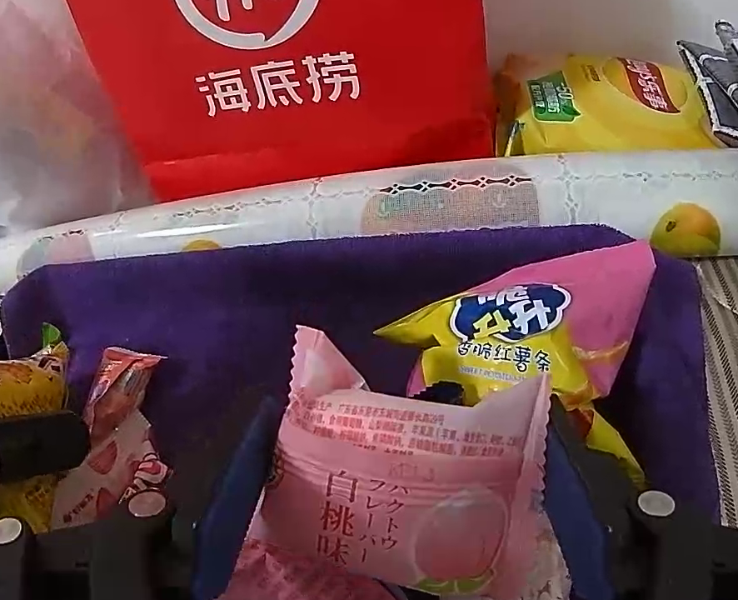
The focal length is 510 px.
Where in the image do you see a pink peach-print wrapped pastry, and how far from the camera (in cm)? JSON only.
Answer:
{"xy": [407, 486], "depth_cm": 9.9}

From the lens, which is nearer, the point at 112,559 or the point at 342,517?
the point at 112,559

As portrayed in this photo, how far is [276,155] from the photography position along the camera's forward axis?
28.5 cm

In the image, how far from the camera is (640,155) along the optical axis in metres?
0.226

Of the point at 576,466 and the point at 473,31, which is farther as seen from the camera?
the point at 473,31

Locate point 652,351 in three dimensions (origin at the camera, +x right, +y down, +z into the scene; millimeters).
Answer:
(100, 19, 162)

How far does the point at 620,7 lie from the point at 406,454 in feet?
1.121

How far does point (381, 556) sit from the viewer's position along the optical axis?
4.03 inches

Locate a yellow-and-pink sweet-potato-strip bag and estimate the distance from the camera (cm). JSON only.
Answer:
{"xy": [524, 336], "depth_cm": 14.3}

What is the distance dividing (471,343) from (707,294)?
15.3 cm

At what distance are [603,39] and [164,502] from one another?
374 millimetres

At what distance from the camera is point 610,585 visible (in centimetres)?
6.2

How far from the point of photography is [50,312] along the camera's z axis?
0.890 ft

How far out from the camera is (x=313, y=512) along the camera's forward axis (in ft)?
0.348

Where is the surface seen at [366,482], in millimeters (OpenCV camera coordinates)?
(-1, 38, 102)

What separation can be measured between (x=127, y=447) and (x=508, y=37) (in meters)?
0.340

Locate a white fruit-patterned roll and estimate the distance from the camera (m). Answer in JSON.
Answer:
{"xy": [449, 201], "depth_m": 0.231}

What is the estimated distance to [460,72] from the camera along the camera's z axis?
0.754 ft

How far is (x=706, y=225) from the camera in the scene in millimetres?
207

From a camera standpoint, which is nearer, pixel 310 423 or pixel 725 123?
pixel 310 423
